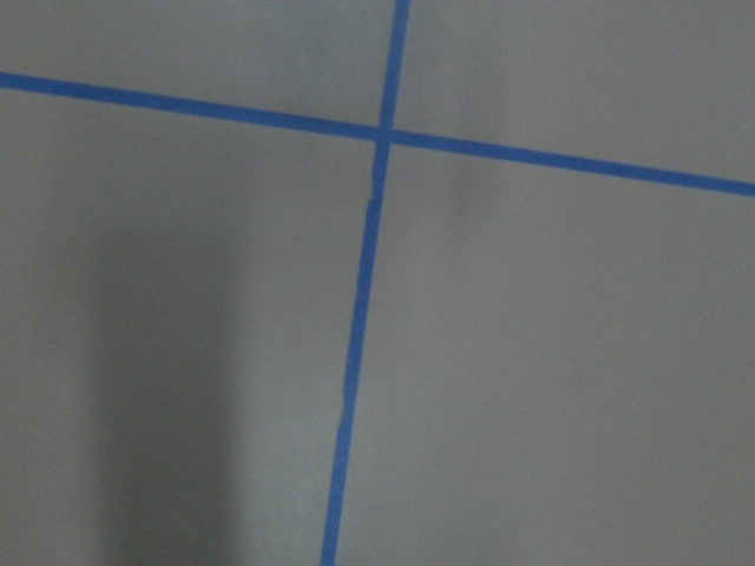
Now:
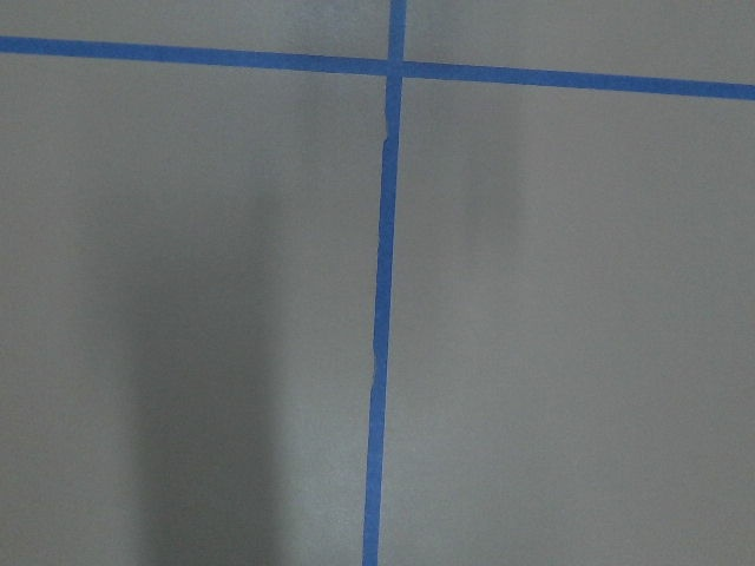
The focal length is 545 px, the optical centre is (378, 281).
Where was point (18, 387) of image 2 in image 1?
out of view
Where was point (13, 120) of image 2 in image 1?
out of view
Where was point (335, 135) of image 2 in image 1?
[324, 190]
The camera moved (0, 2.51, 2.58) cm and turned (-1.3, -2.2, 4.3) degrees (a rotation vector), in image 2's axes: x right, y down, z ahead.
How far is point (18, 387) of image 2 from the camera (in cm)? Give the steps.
Match in image 1: out of view, so can't triangulate
Estimated depth ≈ 34.2 cm
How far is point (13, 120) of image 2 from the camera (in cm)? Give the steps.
Match in image 1: out of view, so can't triangulate
Estimated depth ≈ 33.6 cm
